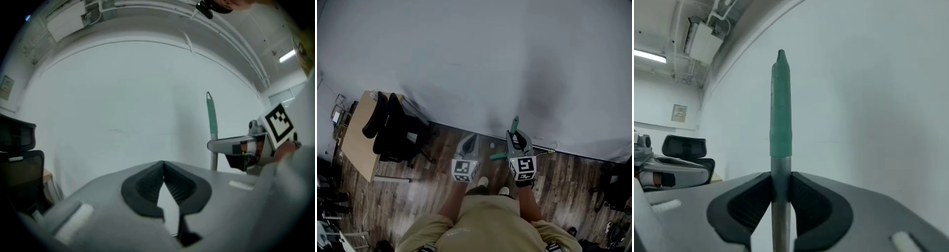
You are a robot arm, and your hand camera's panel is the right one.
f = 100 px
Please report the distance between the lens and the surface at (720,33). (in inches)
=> I'd say 49.4 in.
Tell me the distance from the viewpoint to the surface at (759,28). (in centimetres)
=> That's 82.1 cm.
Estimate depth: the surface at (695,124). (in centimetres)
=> About 283.3 cm.
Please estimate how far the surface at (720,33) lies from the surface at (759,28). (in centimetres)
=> They're about 122.0 cm apart.
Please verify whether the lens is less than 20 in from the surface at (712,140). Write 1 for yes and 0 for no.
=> 0
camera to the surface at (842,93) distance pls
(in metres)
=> 0.313 m or so.
